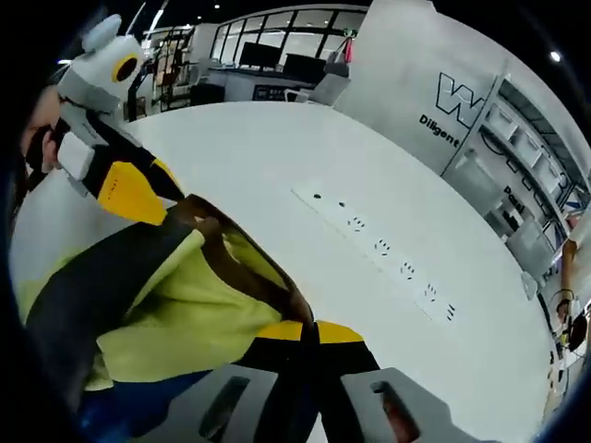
Which is closer: the yellow-and-dark garment at column 175, row 295, the white table at column 278, row 157?
The yellow-and-dark garment
Need to know if the surface at column 402, row 130 is further from the camera than the surface at column 234, row 194.
Yes
So how far away from us is the surface at column 216, row 84 in this picture? Say it as you would aloud.
One thousand seven hundred twenty-eight millimetres
Work out how far the white table at column 278, row 157 is from the yellow-and-dark garment at column 175, row 295. Say it as you would aloud.
Two hundred fifty millimetres
